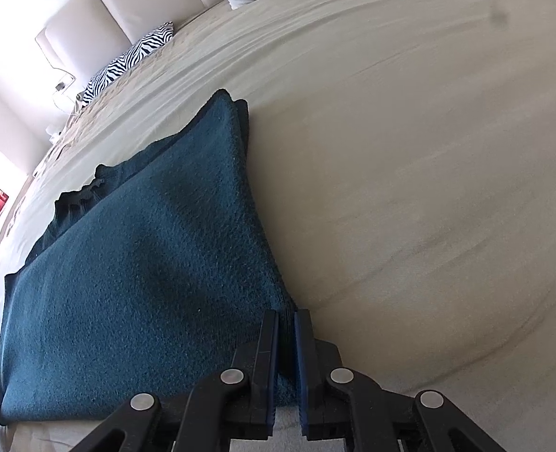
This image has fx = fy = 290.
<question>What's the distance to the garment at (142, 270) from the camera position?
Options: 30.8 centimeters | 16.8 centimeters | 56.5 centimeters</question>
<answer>16.8 centimeters</answer>
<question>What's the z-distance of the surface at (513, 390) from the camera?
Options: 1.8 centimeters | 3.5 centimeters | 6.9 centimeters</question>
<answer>6.9 centimeters</answer>
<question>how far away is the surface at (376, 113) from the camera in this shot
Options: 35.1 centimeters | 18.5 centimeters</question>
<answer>18.5 centimeters</answer>
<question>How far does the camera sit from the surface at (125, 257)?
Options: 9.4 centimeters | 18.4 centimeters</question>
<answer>18.4 centimeters</answer>
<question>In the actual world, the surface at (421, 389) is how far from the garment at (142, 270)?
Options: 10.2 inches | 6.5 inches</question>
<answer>6.5 inches</answer>
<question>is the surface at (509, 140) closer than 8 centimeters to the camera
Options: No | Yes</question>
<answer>No</answer>
